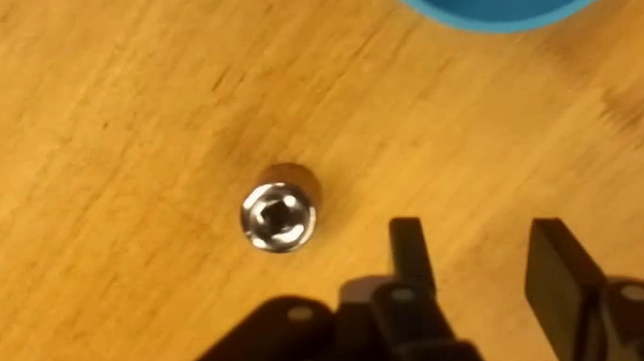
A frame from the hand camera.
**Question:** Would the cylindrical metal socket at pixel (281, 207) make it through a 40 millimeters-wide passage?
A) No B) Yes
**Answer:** B)

